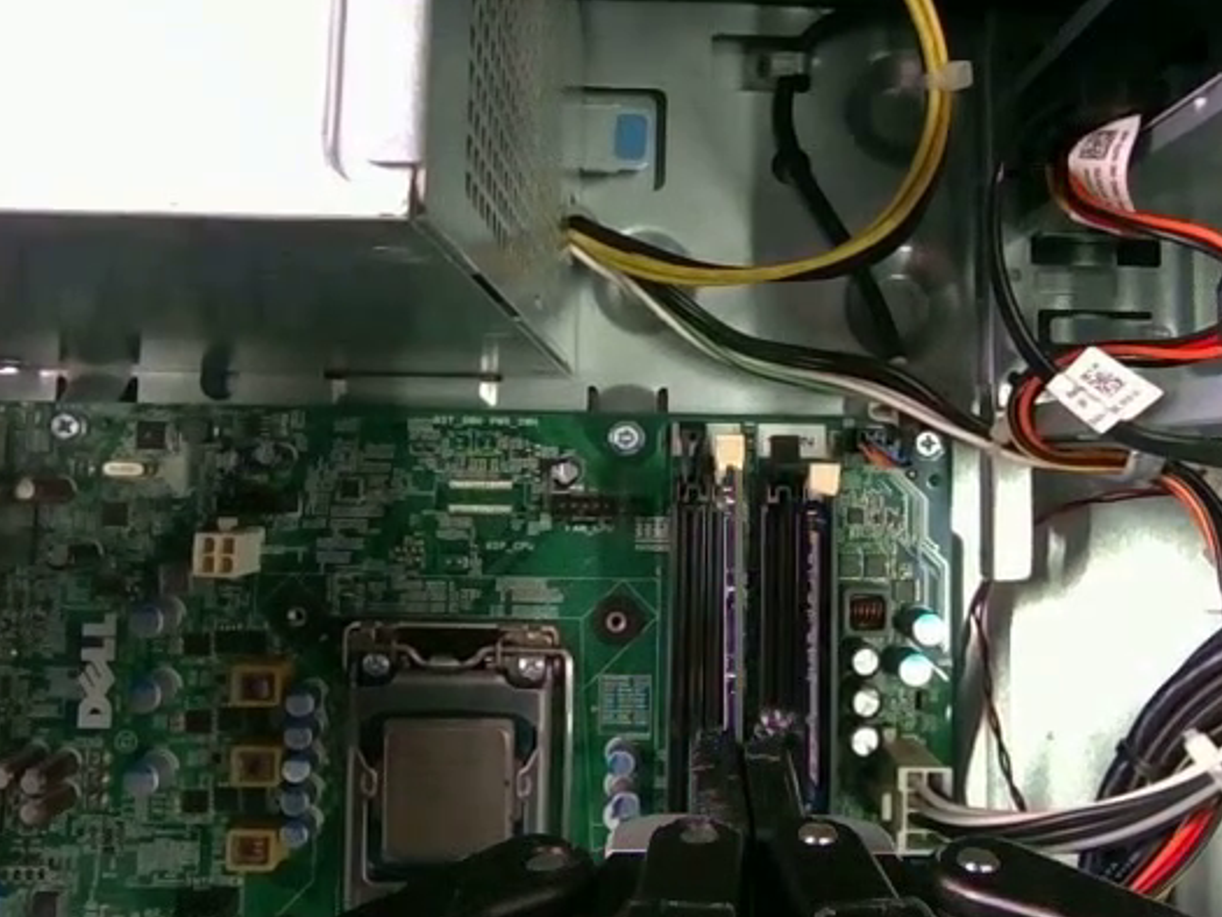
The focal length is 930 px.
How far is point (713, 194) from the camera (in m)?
0.24
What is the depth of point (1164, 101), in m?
0.16
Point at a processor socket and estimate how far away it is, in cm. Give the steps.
Position in the image: (448, 778)
Opposite edges: (347, 763), (571, 763)
Size in pixels = 571 - 347 = 224 px
Real size ≈ 5.1 cm
Distance from the camera = focal length × real size / size in pixels = 930 × 5.1 / 224 = 21.2 cm
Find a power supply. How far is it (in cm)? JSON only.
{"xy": [178, 24], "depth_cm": 8.1}
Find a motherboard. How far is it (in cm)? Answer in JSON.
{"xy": [522, 513], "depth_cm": 21.9}
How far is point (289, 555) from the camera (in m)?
0.22
